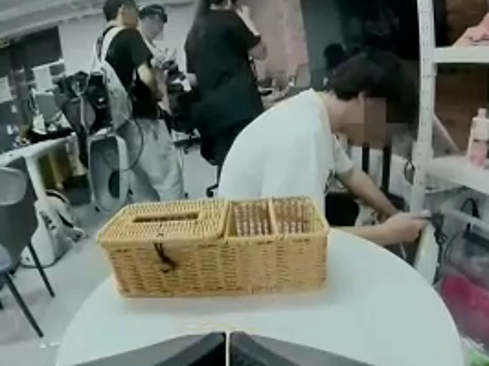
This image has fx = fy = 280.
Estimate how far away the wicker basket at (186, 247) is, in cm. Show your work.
Actual size ≈ 29.1 cm
Edges: (105, 251), (326, 244)
Apparent size = √((326 - 105)² + (251 - 244)²) = 221 px
Distance from the camera = focal length × actual size / apparent size = 280 × 29.1 / 221 = 36.9 cm
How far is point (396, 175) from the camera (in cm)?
188.2
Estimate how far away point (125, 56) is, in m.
1.297
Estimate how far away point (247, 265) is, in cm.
35.5
